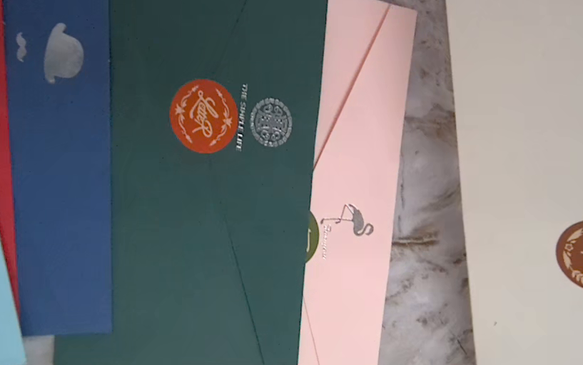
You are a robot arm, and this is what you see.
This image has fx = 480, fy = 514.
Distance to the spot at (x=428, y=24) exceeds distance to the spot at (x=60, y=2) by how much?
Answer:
Approx. 6.4 centimeters
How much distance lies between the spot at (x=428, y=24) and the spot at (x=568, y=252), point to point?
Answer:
Approx. 13.4 centimeters
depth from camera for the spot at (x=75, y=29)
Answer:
Approx. 20.5 centimeters
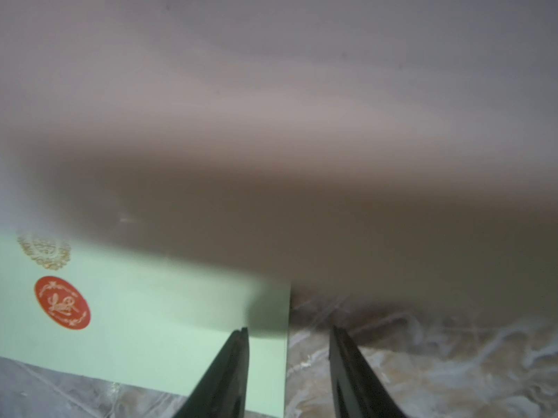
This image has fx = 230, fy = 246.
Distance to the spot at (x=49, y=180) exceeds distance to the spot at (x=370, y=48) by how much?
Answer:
Approx. 3.6 centimeters
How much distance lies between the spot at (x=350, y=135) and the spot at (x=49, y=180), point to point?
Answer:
Approx. 11.6 centimeters
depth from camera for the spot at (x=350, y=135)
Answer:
Approx. 6.9 centimeters
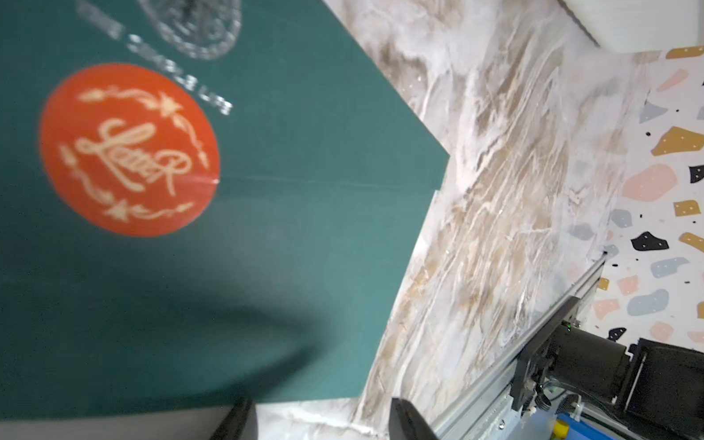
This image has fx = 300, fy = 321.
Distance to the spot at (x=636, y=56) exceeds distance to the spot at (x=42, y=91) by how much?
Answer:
Approx. 32.4 centimeters
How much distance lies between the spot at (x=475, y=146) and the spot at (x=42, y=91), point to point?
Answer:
Approx. 16.3 centimeters
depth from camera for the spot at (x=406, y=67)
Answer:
Approx. 11.4 centimeters
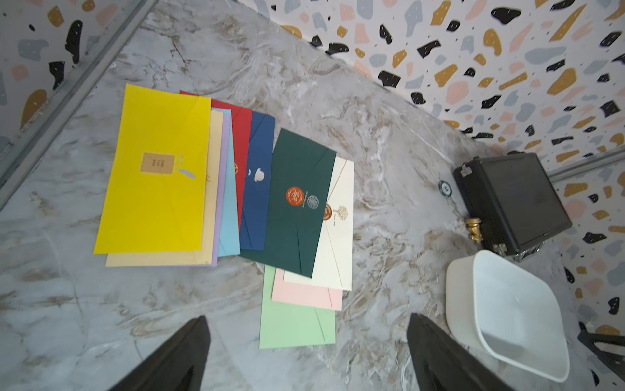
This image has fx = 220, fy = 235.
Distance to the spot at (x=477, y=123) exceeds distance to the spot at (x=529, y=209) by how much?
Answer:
Approx. 9.2 centimeters
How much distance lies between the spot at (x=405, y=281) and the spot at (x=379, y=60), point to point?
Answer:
Approx. 45.2 centimeters
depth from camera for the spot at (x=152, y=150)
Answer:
Approx. 29.6 centimeters
